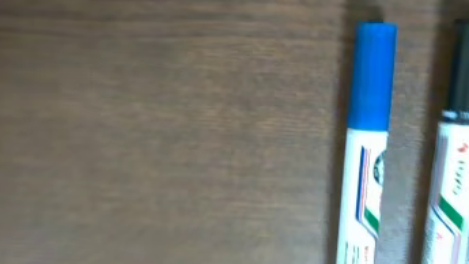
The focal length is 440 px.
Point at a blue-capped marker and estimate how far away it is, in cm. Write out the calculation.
Position in the image: (375, 33)
Endpoints: (342, 197), (379, 201)
Apparent size = √((379 - 342)² + (201 - 197)²) = 37 px
Actual size ≈ 1.4 cm
Distance = focal length × actual size / apparent size = 440 × 1.4 / 37 = 16.6 cm
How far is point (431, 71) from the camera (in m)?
0.171
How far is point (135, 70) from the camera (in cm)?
17.2
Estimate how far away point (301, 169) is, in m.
0.177
